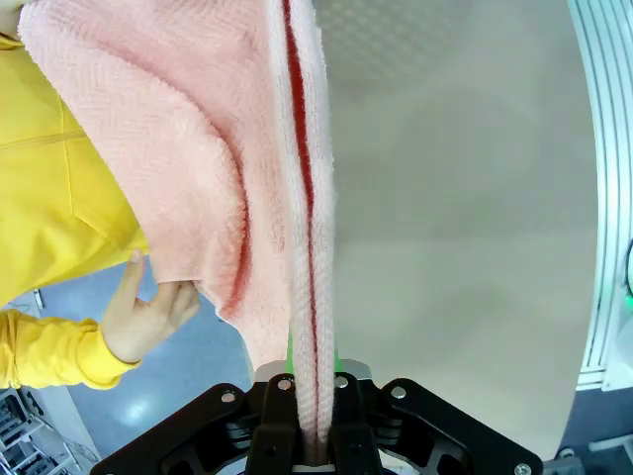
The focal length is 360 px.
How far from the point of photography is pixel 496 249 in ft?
1.53

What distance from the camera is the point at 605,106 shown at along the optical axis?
46.5cm

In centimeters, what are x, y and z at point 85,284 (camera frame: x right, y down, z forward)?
(-151.0, 27.3, 201.5)

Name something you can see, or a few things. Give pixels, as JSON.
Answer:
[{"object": "towel", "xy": [247, 167]}]

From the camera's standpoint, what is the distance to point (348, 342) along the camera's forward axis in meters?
0.57

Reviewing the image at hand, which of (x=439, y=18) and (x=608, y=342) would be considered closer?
(x=439, y=18)

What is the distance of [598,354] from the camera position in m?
0.56

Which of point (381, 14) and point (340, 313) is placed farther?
point (340, 313)

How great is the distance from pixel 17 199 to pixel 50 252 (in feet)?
0.27

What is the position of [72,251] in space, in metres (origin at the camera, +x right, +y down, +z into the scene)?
(-0.299, 0.011, 0.372)

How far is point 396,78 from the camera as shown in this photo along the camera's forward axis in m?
0.46

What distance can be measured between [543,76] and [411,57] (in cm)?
19.2

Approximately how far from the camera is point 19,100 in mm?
276

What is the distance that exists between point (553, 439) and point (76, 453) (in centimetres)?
440.7

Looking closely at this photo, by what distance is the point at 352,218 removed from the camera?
1.714 feet

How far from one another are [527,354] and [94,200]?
65.7 centimetres

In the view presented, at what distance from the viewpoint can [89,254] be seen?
1.324 feet

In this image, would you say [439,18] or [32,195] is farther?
[439,18]
